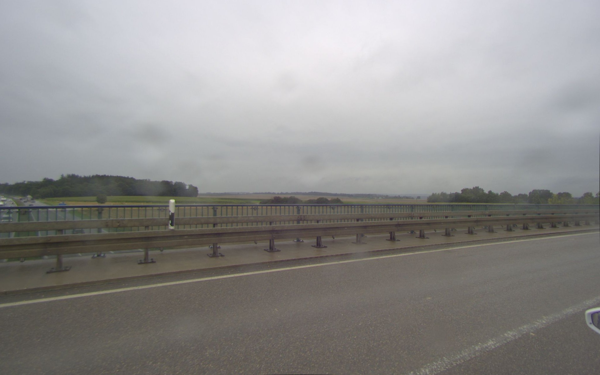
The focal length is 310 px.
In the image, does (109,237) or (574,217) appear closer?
(109,237)

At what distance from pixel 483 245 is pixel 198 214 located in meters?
7.54

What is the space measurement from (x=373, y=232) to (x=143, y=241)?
22.5 ft

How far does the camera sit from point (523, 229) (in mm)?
12066

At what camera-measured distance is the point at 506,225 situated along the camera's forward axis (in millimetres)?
12644

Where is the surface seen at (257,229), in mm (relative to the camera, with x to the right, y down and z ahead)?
(-1002, 843, 6864)

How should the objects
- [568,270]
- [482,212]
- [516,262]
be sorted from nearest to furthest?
[568,270], [516,262], [482,212]

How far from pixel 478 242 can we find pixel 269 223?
6.32 meters

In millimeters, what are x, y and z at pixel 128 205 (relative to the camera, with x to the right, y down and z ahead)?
(-3648, 325, 6478)

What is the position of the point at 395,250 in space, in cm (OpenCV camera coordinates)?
(235, 146, 775)

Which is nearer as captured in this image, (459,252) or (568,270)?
(568,270)

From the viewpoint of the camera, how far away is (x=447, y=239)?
9.20m

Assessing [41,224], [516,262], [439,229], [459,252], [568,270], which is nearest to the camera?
[41,224]

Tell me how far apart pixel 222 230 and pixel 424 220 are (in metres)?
6.43

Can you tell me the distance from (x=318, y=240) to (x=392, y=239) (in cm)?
219

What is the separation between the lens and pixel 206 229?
6.26 m

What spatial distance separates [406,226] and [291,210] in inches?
139

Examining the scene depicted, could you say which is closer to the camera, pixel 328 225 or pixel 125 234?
pixel 125 234

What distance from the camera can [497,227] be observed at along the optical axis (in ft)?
40.2

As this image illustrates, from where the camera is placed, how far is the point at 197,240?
6.13m

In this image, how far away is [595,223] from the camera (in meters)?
15.2

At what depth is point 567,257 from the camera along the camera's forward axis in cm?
712

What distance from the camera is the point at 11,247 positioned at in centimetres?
476
